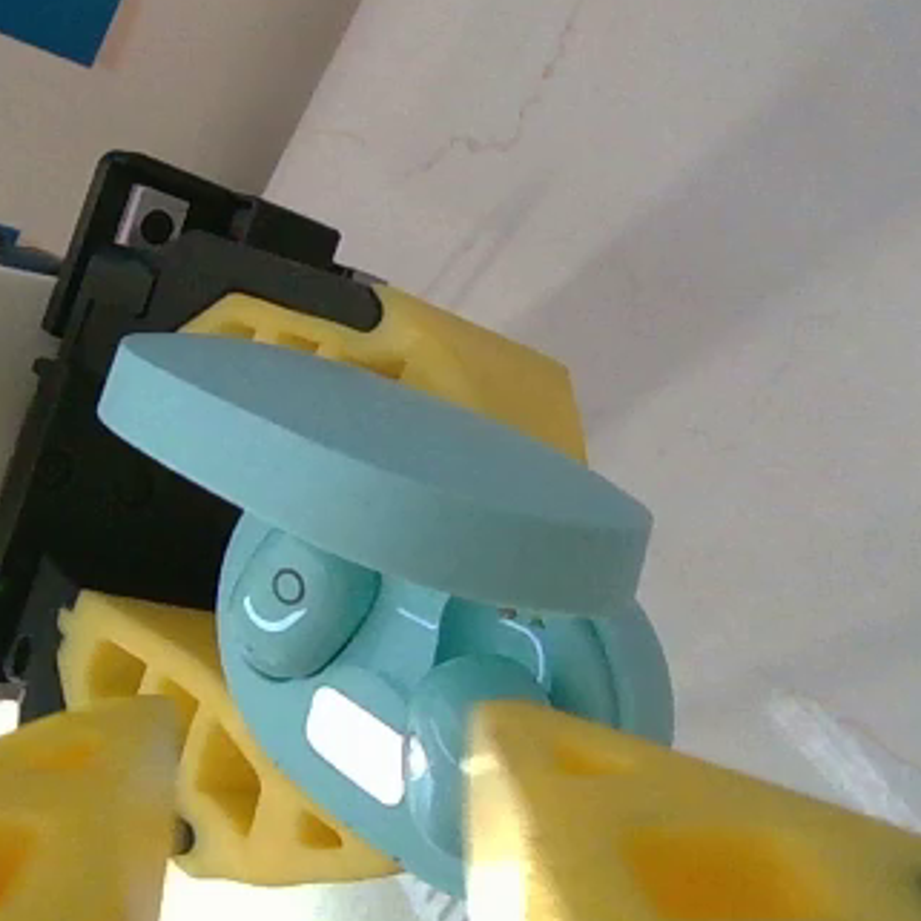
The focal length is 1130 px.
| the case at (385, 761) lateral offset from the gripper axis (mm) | 7 to the right |
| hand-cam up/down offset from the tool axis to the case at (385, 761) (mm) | 18 down |
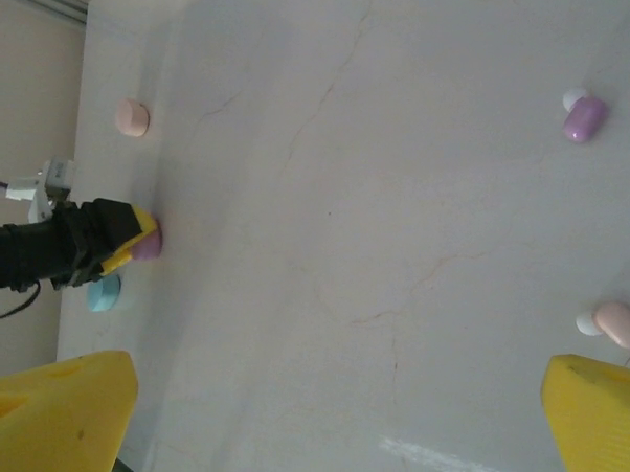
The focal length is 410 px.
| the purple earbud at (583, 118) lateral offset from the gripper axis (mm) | 119 to the right |
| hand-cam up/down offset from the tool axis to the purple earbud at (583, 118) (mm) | 30 up |
